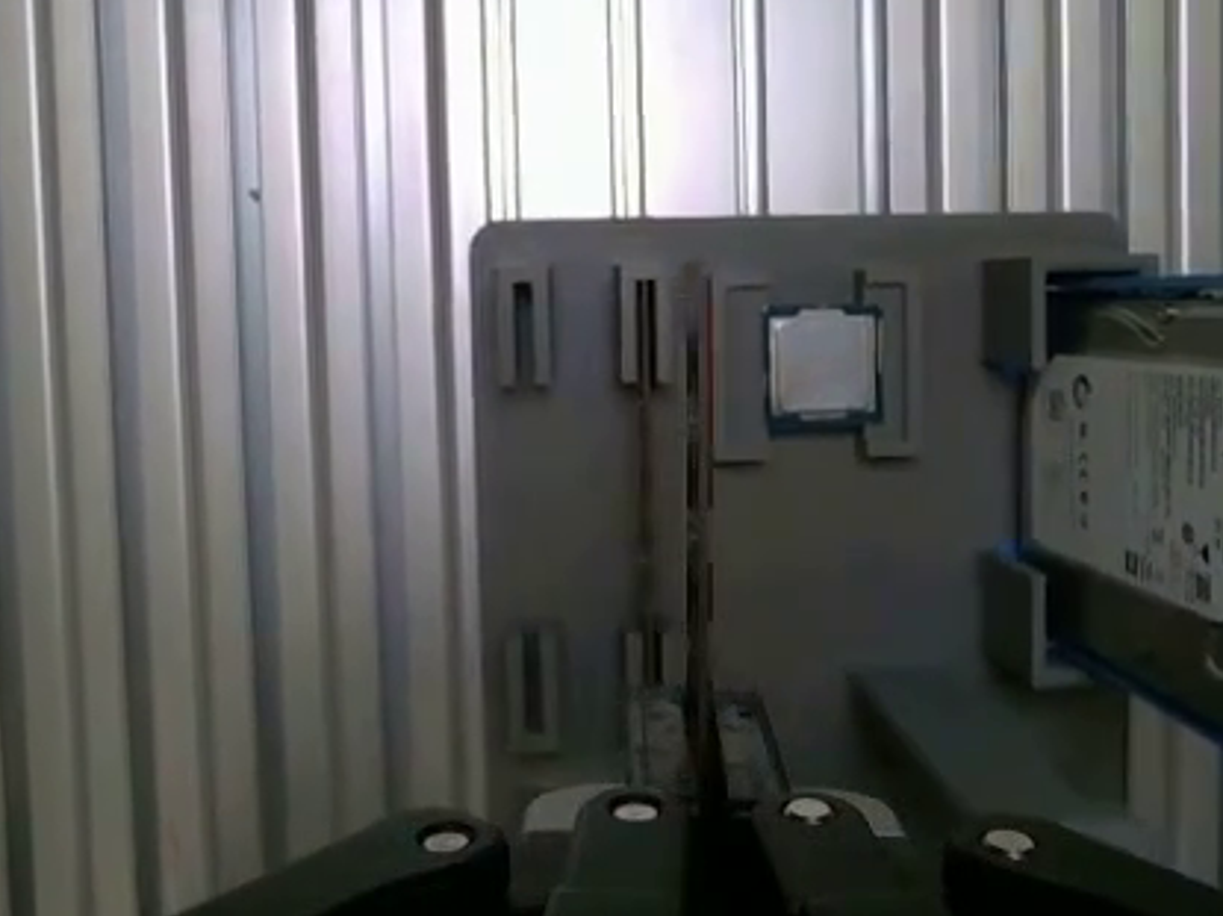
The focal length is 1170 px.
> Would the square silver processor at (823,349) be left of centre in a horizontally flipped copy of this image? Answer in JSON.
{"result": "yes"}
> To retreat from the square silver processor, should a gripper at the image's centre head left or right in the picture? Answer in JSON.
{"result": "left"}
> If the photo were mistakenly rotated 180 degrees and then flipped top-to-bottom, which side of centre would the grey holder block at (1012,608) be on, right or left? Answer in JSON.
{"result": "left"}
